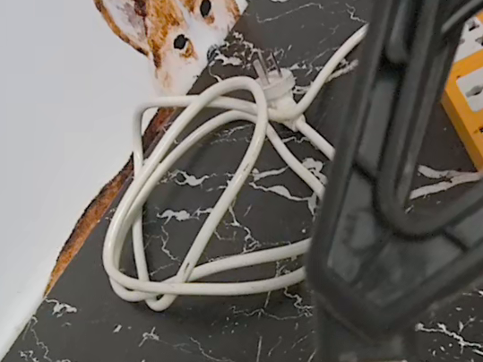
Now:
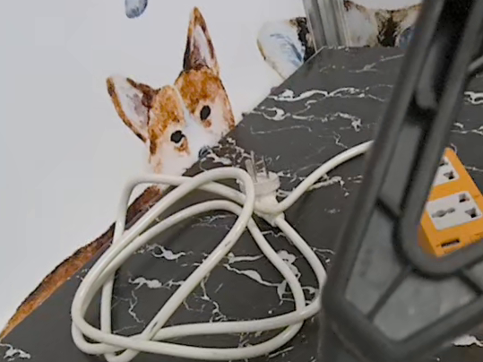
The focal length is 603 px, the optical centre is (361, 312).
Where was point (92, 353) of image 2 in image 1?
[134, 300]
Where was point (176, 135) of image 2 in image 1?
[178, 41]
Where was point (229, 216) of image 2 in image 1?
[247, 126]
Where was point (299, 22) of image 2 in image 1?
out of view
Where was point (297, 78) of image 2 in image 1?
out of view
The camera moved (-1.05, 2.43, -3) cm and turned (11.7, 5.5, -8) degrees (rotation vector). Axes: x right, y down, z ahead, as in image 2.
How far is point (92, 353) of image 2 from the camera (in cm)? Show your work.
Match in image 1: (134, 300)
Lens distortion: small
Without the rotation = (134, 300) rotated by (-11.7, -5.5, 8) degrees = (57, 388)
Disparity in x = 57 - 92 = -35 px
Pixels from centre = 57 - 361 = -304 px
Depth = (focal length * move right - pixels from centre * move ahead) / disparity = (603 * (-1.05) - (-304) * (-3)) / (-35) = (-633.15 - 912) / (-35) = -1545.15 / (-35) = 44.1 cm
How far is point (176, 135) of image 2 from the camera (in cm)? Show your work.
Match in image 1: (178, 41)
Lens distortion: small, but non-square pixels can throw off triangulation
Estimated depth: about 64.0 cm
